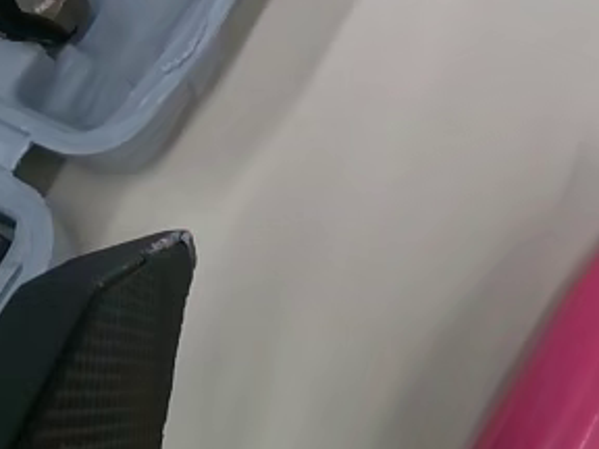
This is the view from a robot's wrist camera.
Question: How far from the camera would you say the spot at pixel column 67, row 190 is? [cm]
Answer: 18 cm

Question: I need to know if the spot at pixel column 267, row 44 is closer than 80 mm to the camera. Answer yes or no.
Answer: no

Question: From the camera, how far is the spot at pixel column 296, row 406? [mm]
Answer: 165 mm

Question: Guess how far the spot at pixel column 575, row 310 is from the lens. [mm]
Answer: 148 mm

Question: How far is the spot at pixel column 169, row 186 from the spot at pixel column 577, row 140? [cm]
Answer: 9 cm

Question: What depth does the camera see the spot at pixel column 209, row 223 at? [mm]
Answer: 178 mm

